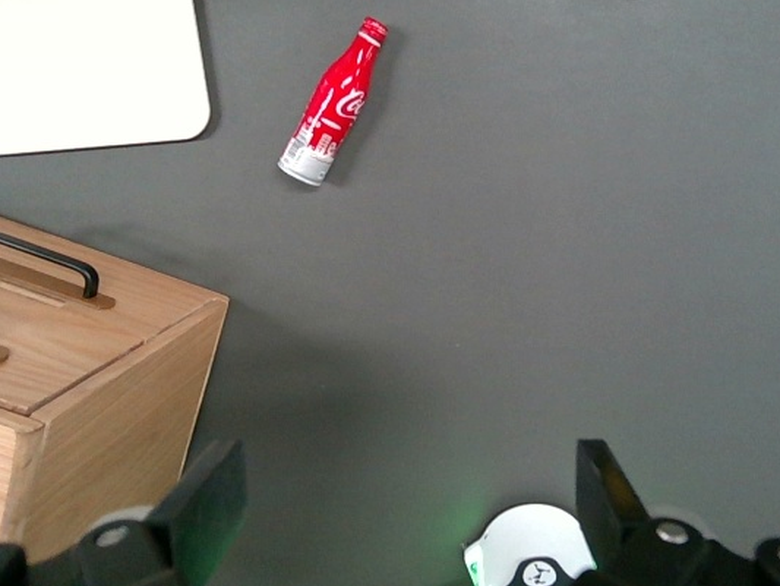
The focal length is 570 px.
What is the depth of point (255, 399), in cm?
71.2
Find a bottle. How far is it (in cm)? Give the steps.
Position in the image: (337, 101)
Opposite edges: (297, 179), (377, 21)
Span in the image = √((377 − 297)² + (179 − 21)²) = 177 px
Actual span ≈ 18.7 cm
Depth = focal length × actual span ÷ span in the image = 570 × 18.7 ÷ 177 = 60.2 cm
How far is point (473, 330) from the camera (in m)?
0.685
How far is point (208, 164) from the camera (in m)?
0.651
